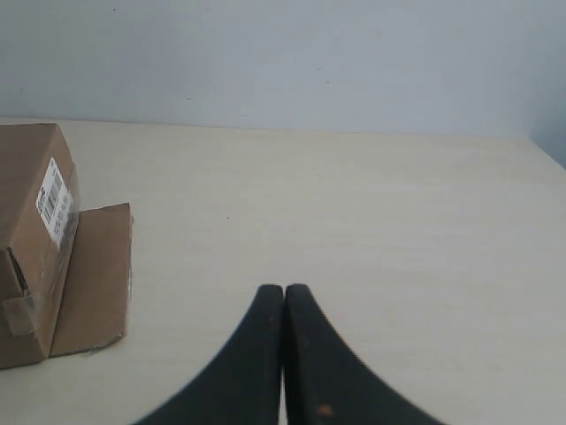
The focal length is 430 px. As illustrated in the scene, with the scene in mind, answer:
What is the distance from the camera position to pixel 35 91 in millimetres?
654

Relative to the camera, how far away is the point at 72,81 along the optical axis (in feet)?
2.123

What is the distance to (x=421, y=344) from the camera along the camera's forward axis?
0.348 m

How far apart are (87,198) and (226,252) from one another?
18.5cm

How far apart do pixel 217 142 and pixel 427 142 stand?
33.0 centimetres

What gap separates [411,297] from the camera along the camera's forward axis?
0.392 m

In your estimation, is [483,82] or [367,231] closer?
[367,231]

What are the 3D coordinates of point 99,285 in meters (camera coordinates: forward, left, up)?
(0.376, 0.156, -0.077)

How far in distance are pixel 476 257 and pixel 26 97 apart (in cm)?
65.3

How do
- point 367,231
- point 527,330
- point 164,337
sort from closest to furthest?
point 164,337 < point 527,330 < point 367,231

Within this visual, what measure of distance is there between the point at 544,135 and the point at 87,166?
0.695 meters

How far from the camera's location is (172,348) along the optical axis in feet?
1.080

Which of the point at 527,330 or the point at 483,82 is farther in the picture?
the point at 483,82

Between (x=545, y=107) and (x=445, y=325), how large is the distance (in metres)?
0.488

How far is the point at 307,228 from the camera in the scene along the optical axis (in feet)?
1.547

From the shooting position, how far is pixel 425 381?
0.320 meters

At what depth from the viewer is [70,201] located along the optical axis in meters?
0.392

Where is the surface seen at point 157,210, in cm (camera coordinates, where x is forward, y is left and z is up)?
(48.3, 13.7, -1.7)

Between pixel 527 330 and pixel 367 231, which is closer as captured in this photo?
pixel 527 330

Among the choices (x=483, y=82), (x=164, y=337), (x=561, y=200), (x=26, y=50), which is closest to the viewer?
(x=164, y=337)

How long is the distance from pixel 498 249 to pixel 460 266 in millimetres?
62

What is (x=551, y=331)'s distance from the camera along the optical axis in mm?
370

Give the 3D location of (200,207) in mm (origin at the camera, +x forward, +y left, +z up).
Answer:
(493, 92, -14)
